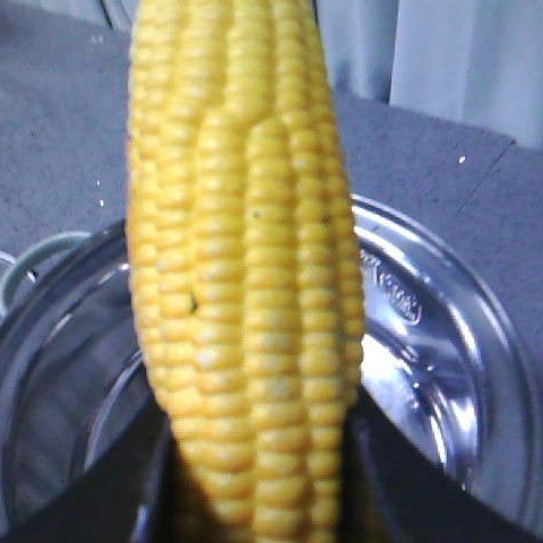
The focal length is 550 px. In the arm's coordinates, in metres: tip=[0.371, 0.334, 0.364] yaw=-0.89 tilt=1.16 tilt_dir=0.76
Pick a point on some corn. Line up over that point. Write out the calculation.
Corn: at (247, 282)
Where the gripper would land: (246, 410)
Gap right in the picture ≈ 0.009 m
Gap up in the picture ≈ -0.003 m
Picture right, in the arm's axes = (cos(yaw), sin(yaw)) = (cos(-0.89), sin(-0.89)) = (0.629, -0.777)
Picture up, in the arm's axes = (-sin(yaw), cos(yaw)) = (0.777, 0.629)
Move = gap right × picture right + gap up × picture up = 0.009 × (0.629, -0.777) + (-0.003) × (0.777, 0.629) = (0.003, -0.009) m
Target = tip + move = (0.371, 0.334) + (0.003, -0.009) = (0.374, 0.325) m
Length of the move = √(0.003² + (-0.009)²) = 0.009 m
Lined up before moving (within 0.02 m)? 0.009 < 0.02, so yes
